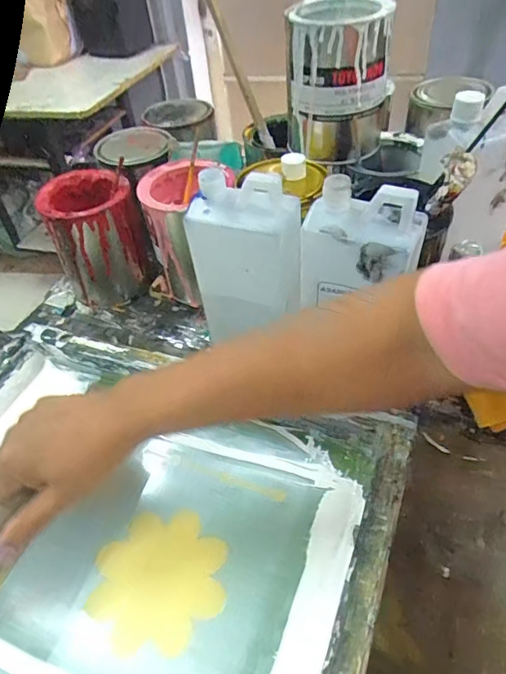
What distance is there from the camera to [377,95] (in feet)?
1.618

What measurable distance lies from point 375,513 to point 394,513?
0.56 inches

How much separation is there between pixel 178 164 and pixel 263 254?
0.213 metres

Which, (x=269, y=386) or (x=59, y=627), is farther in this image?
(x=59, y=627)

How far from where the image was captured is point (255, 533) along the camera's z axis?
40.5cm

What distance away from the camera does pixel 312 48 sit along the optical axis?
0.460 meters

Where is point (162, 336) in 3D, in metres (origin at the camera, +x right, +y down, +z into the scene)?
(-0.112, -0.001, 0.588)

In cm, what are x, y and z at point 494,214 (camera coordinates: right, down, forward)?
(26.7, -13.6, 52.5)

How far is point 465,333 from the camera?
27.6 centimetres

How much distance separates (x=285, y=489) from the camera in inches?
17.03

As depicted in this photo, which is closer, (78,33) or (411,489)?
(411,489)

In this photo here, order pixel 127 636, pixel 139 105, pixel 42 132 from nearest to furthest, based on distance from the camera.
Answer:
pixel 127 636 < pixel 42 132 < pixel 139 105

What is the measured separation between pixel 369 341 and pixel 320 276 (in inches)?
5.27

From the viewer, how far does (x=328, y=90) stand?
475 millimetres

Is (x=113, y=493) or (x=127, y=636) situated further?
(x=113, y=493)

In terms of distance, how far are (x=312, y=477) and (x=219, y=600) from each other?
13.1 cm

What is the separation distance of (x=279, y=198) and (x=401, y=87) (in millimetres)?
1869

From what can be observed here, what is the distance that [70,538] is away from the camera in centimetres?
41.4

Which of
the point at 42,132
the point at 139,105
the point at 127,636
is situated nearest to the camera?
the point at 127,636

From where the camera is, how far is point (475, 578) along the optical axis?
0.383m

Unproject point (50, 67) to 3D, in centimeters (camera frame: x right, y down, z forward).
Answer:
(-65.7, -87.3, 153.7)

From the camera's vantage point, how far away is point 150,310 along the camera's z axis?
2.040 feet

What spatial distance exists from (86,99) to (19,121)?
0.235m
